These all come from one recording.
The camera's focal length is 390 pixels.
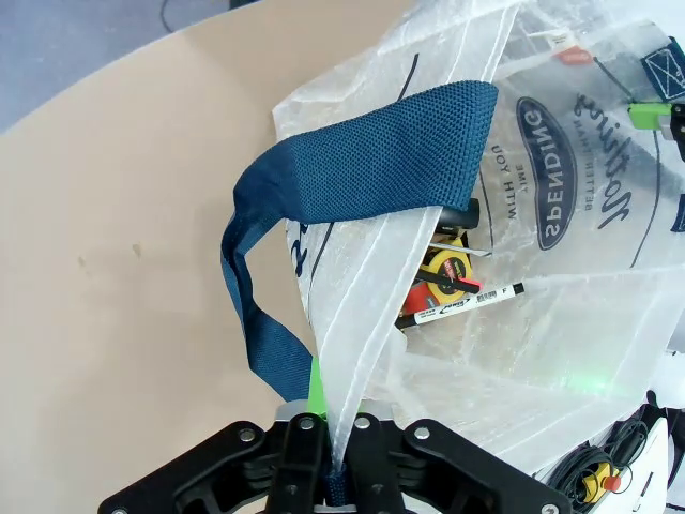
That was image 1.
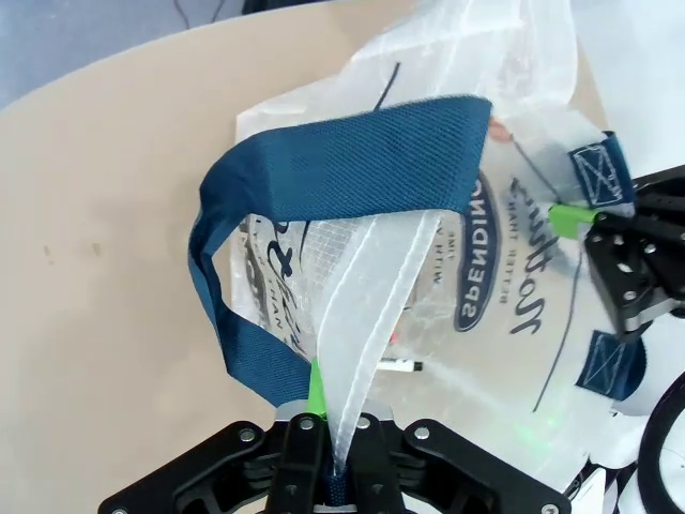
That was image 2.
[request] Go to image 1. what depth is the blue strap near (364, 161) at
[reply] ~0.100 m
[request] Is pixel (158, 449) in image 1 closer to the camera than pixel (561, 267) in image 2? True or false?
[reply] False
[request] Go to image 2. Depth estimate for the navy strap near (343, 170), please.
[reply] ~0.106 m
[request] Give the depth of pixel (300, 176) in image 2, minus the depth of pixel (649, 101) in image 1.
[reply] -0.025 m
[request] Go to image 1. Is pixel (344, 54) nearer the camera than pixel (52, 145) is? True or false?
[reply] False
